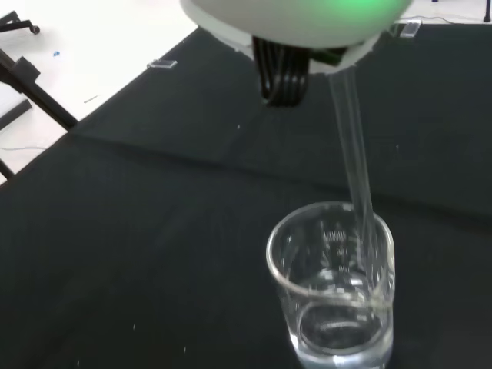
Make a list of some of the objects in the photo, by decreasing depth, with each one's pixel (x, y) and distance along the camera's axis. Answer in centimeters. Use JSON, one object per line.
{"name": "black chair base", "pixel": [11, 21], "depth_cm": 336.7}
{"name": "clear glass beaker", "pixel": [336, 300], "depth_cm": 22.7}

